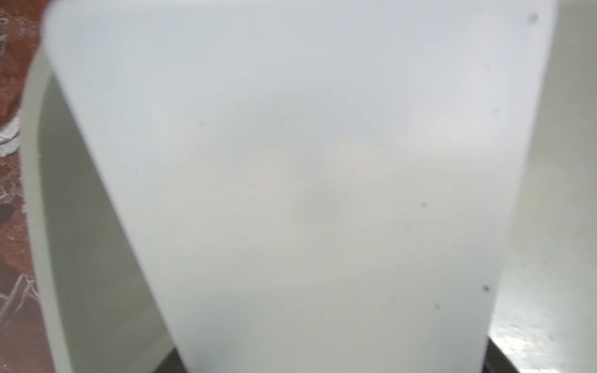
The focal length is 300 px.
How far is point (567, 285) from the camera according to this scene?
0.129 metres

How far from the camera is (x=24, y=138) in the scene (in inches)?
4.91

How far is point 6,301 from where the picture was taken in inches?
9.55

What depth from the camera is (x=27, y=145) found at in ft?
0.411

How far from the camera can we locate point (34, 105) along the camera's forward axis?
0.121 meters

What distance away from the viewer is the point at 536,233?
128 millimetres

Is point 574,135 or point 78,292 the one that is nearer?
point 574,135

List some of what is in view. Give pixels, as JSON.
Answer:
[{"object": "translucent white pencil case", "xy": [303, 147]}]

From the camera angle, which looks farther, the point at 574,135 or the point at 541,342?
the point at 541,342

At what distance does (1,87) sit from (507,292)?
31.1 cm

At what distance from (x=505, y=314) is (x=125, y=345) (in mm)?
183

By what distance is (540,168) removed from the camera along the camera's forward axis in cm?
12.2

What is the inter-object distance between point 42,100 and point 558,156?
0.208 metres

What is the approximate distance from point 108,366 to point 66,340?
0.024m

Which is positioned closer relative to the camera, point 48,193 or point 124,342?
point 48,193

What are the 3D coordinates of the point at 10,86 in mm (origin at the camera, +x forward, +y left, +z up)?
(205, 175, 60)

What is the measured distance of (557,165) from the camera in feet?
0.392

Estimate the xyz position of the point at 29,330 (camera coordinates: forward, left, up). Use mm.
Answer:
(242, 182, -91)
